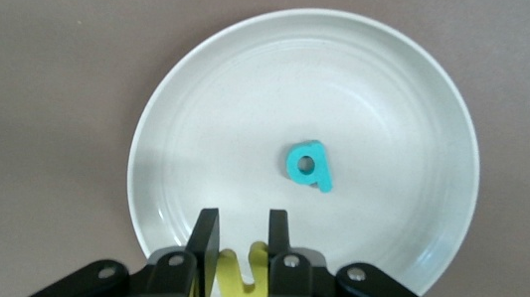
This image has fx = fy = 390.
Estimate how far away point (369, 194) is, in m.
0.24
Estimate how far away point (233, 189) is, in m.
0.23
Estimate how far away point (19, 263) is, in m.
0.24
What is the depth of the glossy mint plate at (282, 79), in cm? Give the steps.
Actual span ≈ 18.9 cm
Edges: (140, 119), (478, 166)
Apparent span = √((478 − 140)² + (166 − 119)²) = 341 px
Depth = focal length × actual span / apparent span = 390 × 18.9 / 341 = 21.6 cm
